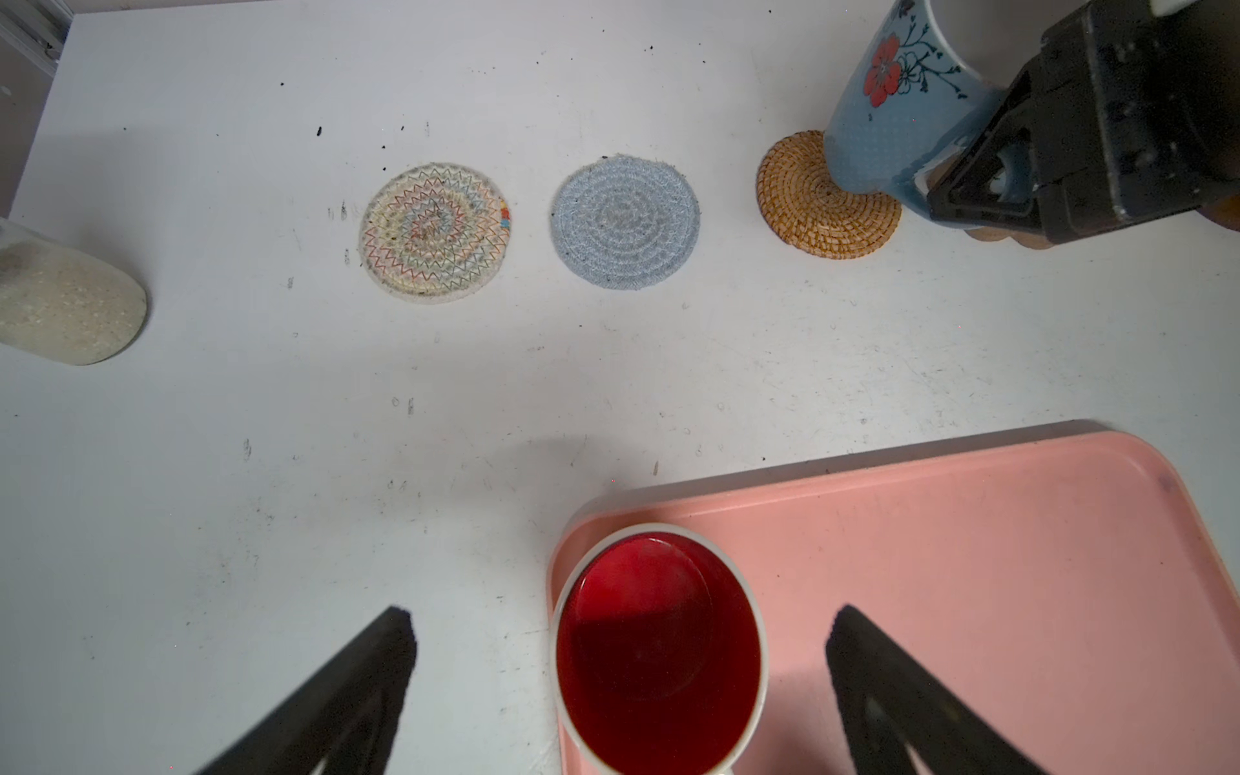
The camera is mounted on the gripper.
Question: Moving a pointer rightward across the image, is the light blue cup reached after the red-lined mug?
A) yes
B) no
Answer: A

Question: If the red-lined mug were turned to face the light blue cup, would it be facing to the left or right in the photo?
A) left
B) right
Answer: B

